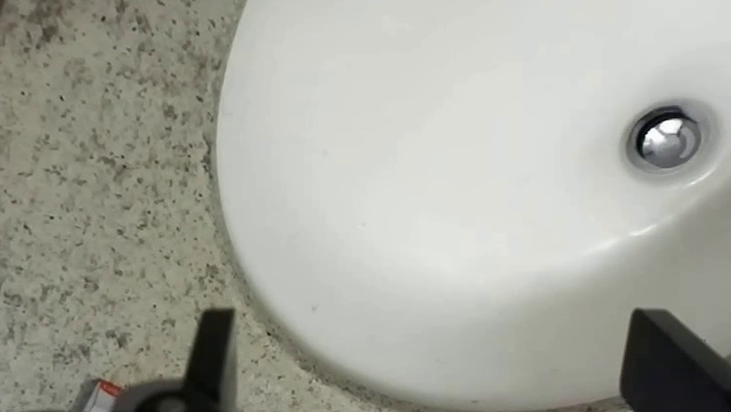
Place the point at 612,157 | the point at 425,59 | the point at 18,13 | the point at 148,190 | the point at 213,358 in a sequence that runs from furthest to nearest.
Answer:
the point at 612,157
the point at 425,59
the point at 148,190
the point at 18,13
the point at 213,358

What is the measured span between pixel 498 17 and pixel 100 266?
266mm

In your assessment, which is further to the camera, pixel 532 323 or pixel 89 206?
pixel 532 323

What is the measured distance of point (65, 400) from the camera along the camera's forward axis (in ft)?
1.52

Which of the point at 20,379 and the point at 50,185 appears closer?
the point at 50,185

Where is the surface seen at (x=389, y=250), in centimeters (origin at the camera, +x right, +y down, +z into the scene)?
(1.5, 2.9, 46.9)

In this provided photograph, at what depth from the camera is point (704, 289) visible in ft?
1.47

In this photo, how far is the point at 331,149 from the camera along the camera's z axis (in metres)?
0.41

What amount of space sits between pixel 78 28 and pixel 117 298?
0.16 metres

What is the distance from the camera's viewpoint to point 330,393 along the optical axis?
1.466ft

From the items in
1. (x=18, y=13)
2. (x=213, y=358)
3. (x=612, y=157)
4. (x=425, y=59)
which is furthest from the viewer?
(x=612, y=157)

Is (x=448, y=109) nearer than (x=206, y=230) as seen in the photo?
No

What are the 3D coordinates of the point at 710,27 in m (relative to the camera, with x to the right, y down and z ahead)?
(0.191, -0.099, 0.433)

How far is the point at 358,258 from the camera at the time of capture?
17.98 inches

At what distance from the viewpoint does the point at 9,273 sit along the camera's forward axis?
411 mm

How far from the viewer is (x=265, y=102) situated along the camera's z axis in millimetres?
365

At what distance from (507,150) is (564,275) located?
96 mm

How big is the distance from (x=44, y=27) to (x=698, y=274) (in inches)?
15.36

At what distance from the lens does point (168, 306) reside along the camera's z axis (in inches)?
16.33

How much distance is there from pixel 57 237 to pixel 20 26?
121 millimetres

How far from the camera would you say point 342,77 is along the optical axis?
392mm

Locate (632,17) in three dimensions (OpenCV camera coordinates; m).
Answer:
(0.148, -0.105, 0.429)

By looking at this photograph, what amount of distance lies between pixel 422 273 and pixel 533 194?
0.286 ft
